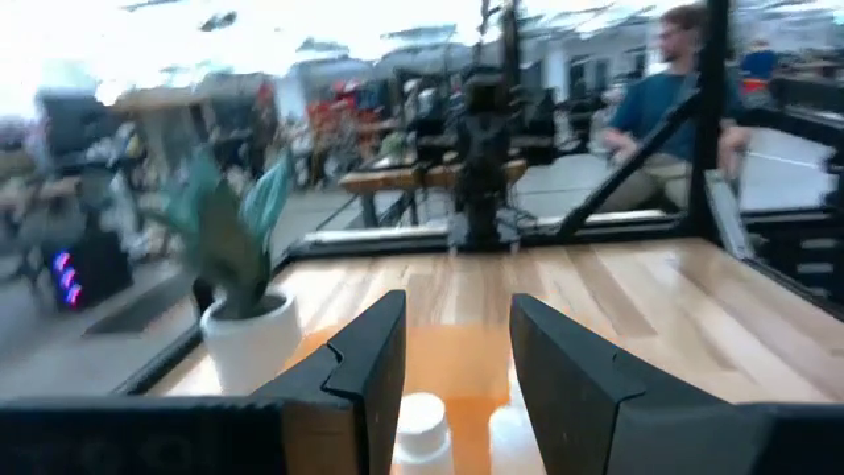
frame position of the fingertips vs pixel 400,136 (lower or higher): Lower
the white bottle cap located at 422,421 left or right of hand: Left
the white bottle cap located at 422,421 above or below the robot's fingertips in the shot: Below
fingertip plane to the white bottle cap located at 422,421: 12.0 centimetres
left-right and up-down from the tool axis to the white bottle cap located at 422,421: Left: 1.2 centimetres, then down: 14.6 centimetres
